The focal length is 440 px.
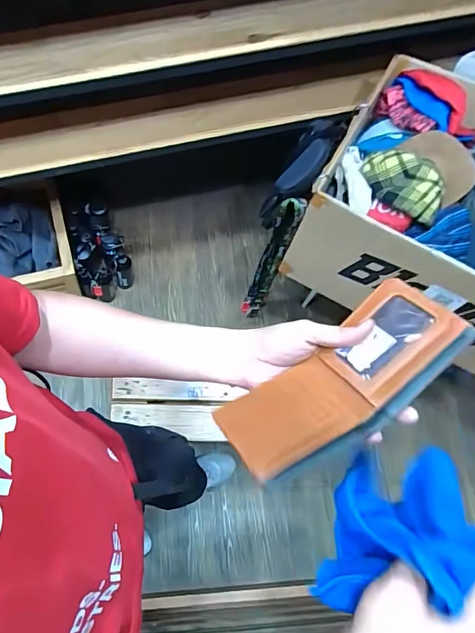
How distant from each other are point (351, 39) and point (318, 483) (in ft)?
3.893

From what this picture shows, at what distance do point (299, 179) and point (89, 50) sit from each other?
0.593 meters

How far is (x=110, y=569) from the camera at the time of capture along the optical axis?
39.8cm

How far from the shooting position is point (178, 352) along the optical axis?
451mm

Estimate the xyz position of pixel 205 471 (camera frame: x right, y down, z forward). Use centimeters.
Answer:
(-11.7, 49.6, 137.3)

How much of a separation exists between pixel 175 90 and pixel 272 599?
142.4 centimetres

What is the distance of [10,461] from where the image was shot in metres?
0.246

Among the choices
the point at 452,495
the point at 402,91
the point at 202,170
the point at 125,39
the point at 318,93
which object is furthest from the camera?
the point at 202,170

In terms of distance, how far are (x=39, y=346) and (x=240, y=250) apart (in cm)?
143.3

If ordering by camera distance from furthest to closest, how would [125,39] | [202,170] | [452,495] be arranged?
1. [202,170]
2. [125,39]
3. [452,495]

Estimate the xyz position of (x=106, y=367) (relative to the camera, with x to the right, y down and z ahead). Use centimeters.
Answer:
(-14.2, 5.6, 44.4)

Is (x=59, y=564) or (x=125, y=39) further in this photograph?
(x=125, y=39)

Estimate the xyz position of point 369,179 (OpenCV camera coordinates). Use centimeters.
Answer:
(25.8, -28.3, 101.5)

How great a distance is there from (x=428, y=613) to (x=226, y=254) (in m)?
1.552

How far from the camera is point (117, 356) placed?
1.446 feet

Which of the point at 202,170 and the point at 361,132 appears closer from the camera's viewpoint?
the point at 361,132

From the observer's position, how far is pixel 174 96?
122.2 cm

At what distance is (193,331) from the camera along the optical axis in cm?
46.1

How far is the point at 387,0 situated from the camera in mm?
1124

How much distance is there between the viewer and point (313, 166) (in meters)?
1.193

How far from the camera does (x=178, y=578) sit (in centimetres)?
130.7

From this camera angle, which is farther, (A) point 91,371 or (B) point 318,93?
(B) point 318,93

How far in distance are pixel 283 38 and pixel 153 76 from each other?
1.012ft
